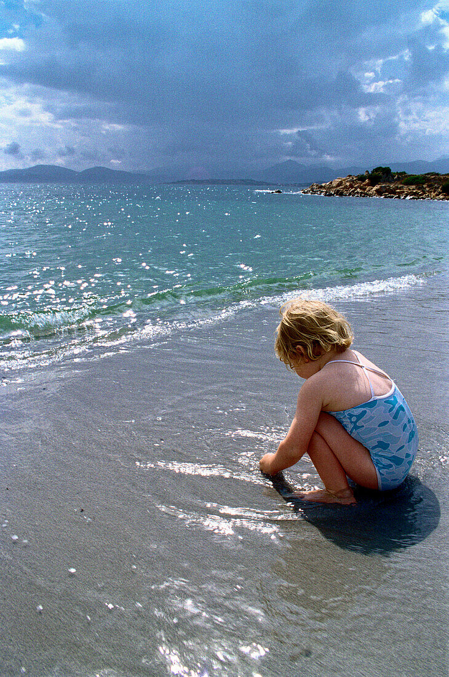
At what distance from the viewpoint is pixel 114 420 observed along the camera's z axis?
3.91 meters

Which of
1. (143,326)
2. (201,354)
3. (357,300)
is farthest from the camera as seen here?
(357,300)

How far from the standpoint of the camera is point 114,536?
243 centimetres

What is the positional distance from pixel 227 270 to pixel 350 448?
36.8 ft

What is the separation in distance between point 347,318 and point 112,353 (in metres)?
4.09

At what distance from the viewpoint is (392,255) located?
1630 centimetres

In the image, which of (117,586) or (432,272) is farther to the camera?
(432,272)

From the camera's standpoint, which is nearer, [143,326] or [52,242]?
[143,326]

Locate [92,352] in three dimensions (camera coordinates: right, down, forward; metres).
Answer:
(-1.81, 0.20, 5.93)

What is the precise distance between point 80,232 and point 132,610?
2498 cm

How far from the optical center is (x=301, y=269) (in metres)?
13.6

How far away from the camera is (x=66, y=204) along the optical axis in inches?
2322

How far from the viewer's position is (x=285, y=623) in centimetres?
187

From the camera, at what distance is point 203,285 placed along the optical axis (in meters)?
11.2

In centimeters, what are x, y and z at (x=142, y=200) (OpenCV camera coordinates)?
(-1461, -2446, 7669)

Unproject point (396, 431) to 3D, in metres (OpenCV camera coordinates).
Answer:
(1.02, 0.55, 2.56)

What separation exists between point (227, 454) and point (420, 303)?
683 cm

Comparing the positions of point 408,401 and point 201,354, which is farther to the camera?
point 201,354

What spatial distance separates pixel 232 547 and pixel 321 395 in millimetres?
975

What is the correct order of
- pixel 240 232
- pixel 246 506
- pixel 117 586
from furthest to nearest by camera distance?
pixel 240 232
pixel 246 506
pixel 117 586

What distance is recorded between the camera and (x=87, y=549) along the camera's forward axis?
91.6 inches

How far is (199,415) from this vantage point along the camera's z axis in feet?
13.2

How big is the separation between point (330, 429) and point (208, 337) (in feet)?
13.5
